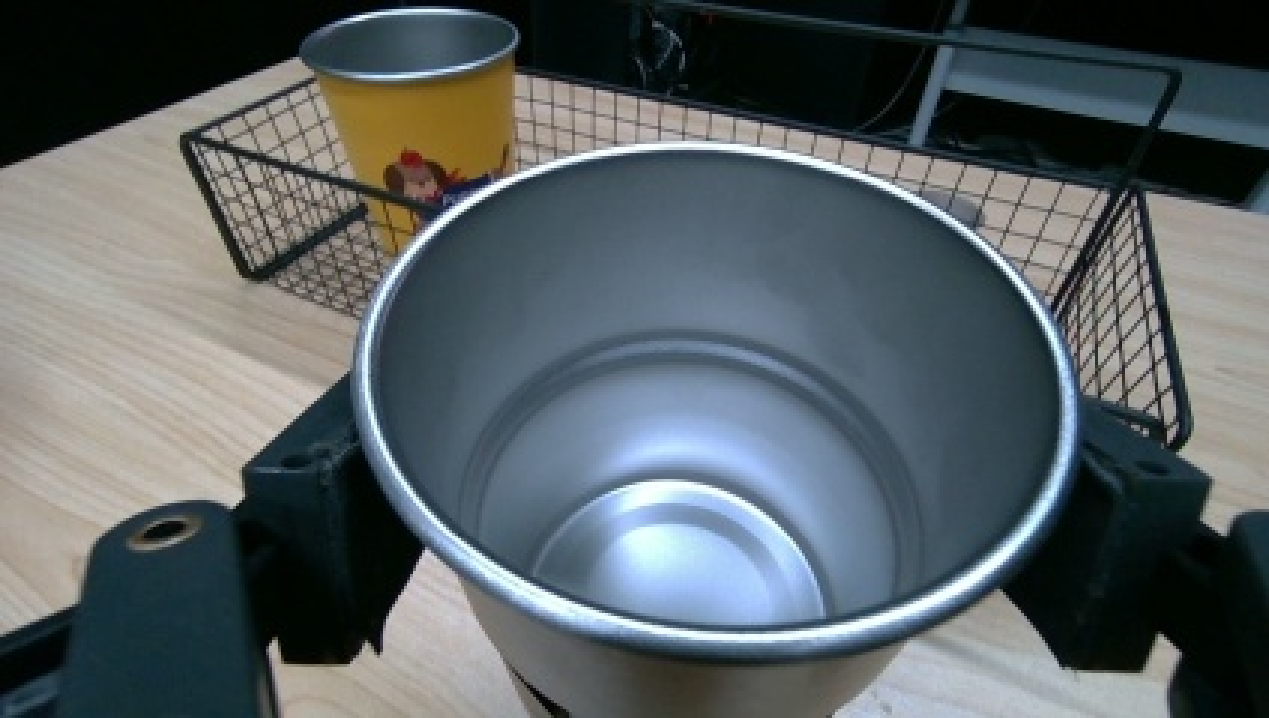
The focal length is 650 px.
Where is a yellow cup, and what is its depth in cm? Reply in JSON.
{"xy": [390, 94], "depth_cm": 23.5}
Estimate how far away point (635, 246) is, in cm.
9.6
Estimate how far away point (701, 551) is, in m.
0.112
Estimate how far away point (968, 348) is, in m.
0.080
